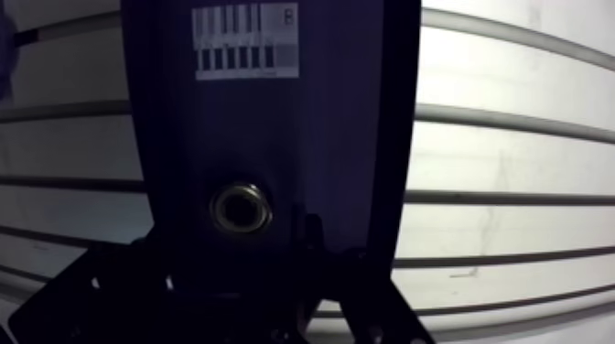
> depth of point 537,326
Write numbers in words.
twenty-five centimetres
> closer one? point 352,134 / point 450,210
point 352,134
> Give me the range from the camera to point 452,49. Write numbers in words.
sixteen centimetres
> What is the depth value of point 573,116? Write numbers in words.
seventeen centimetres
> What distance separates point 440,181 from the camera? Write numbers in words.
nineteen centimetres
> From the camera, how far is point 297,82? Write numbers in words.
sixteen centimetres
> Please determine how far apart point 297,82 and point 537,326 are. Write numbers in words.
twenty-nine centimetres
